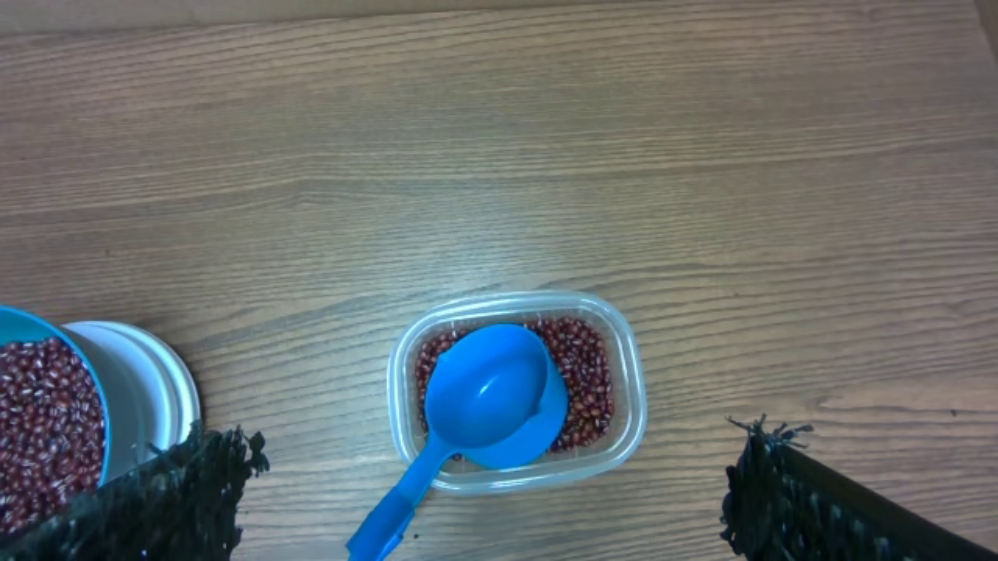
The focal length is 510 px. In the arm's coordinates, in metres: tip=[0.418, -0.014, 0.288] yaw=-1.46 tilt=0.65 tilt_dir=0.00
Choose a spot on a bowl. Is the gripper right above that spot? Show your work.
Bowl: at (476, 312)
Going straight down, the gripper lands at: (468, 413)
Error right in the picture ≈ 0.005 m
Error up in the picture ≈ 0.062 m
Picture right, in the arm's axes = (cos(yaw), sin(yaw)) = (cos(-1.46), sin(-1.46)) = (0.111, -0.994)
Picture up, in the arm's axes = (-sin(yaw), cos(yaw)) = (0.994, 0.111)
Move = error right × picture right + error up × picture up = 0.005 × (0.111, -0.994) + 0.062 × (0.994, 0.111) = (0.062, 0.002) m
New position = tip + move = (0.418, -0.014) + (0.062, 0.002) = (0.480, -0.012) m
Length of the move = √(0.062² + 0.002²) = 0.062 m
Lined up (within 0.02 m)? 0.062 ≥ 0.02, so no
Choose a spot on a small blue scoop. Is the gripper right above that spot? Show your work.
Small blue scoop: at (496, 395)
Going straight down, the gripper lands at: (468, 413)
Error right in the picture ≈ 0.015 m
Error up in the picture ≈ 0.010 m
Picture right, in the arm's axes = (cos(yaw), sin(yaw)) = (cos(-1.46), sin(-1.46)) = (0.111, -0.994)
Picture up, in the arm's axes = (-sin(yaw), cos(yaw)) = (0.994, 0.111)
Move = error right × picture right + error up × picture up = 0.015 × (0.111, -0.994) + 0.010 × (0.994, 0.111) = (0.012, -0.014) m
New position = tip + move = (0.418, -0.014) + (0.012, -0.014) = (0.430, -0.028) m
Length of the move = √(0.012² + (-0.014)²) = 0.018 m
Lined up (within 0.02 m)? 0.018 < 0.02, so yes
